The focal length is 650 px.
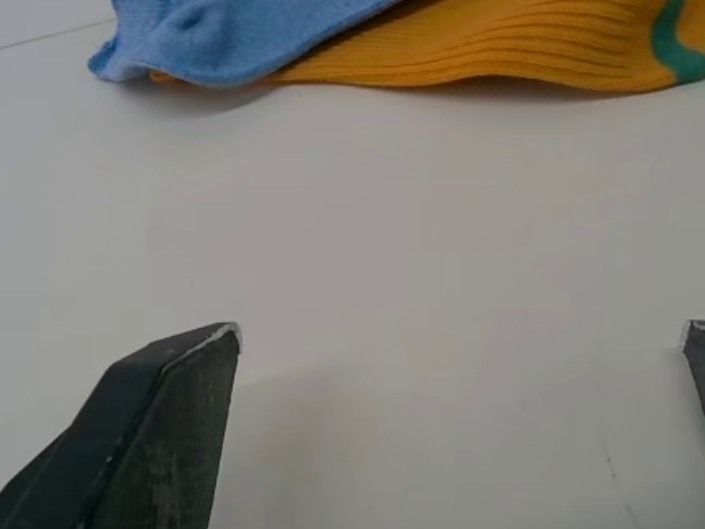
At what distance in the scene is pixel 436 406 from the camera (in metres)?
0.108

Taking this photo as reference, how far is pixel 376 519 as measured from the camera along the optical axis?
0.318 ft

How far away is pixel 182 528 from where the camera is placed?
0.077 m

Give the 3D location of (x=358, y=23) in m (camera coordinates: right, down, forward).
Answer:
(0.002, -0.075, 0.205)

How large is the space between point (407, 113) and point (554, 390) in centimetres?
9.5

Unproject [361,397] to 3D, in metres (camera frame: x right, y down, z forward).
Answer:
(0.002, 0.023, 0.113)

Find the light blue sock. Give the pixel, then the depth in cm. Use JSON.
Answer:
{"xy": [277, 4], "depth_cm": 21.3}

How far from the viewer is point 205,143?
0.627ft

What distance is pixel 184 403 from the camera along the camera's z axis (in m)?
0.078

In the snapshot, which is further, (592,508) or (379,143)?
(379,143)

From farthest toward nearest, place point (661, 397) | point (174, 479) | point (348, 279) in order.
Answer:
point (348, 279), point (661, 397), point (174, 479)

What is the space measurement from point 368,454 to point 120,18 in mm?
190

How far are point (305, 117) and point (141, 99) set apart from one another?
0.068m

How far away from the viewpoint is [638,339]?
10.7 centimetres

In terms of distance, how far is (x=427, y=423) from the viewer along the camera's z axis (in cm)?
10.7

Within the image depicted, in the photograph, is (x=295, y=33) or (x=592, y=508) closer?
(x=592, y=508)

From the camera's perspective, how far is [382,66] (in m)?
0.186

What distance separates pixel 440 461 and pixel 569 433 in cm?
2.1
